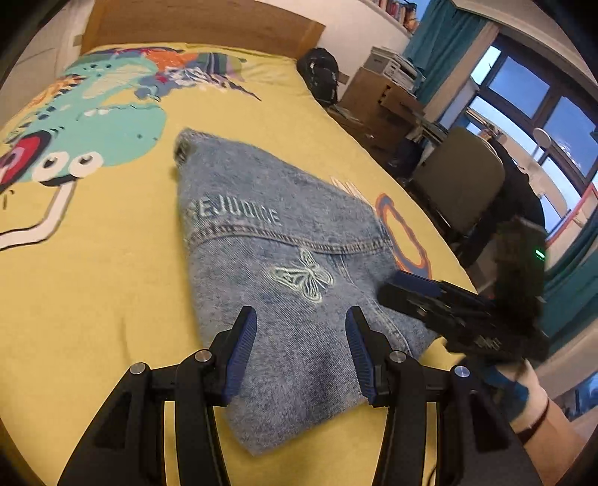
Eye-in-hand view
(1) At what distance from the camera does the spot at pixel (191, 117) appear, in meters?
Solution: around 0.42 m
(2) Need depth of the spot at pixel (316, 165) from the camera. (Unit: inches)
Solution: around 19 in
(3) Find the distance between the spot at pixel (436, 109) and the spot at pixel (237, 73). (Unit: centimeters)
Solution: around 161 cm
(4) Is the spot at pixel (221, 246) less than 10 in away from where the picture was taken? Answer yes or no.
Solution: yes
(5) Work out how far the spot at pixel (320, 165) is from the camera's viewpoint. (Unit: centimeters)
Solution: around 50 cm
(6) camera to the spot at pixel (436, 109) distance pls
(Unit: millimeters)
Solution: around 1410 mm
